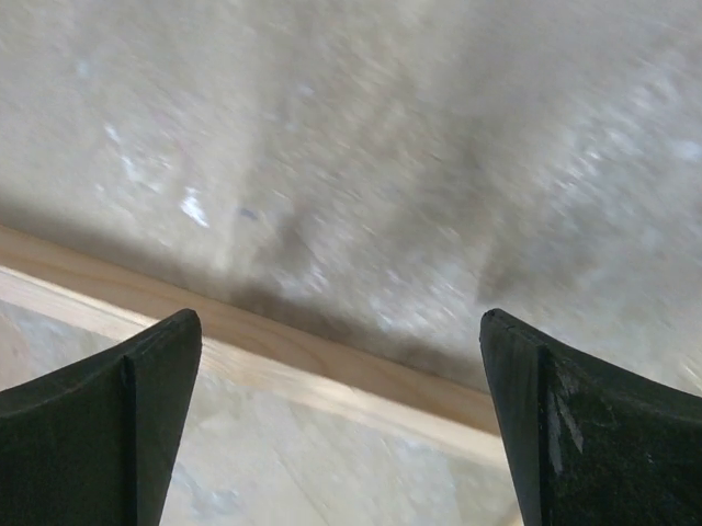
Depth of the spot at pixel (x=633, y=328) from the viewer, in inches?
~6.1 inches
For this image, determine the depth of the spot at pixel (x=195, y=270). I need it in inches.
~6.6 inches
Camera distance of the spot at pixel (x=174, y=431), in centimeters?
~12.5 centimeters
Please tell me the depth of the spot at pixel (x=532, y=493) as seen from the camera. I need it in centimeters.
~11.0 centimeters
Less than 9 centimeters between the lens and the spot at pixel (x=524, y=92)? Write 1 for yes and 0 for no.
0
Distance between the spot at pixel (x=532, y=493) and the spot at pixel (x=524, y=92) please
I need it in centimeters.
~10.1 centimeters
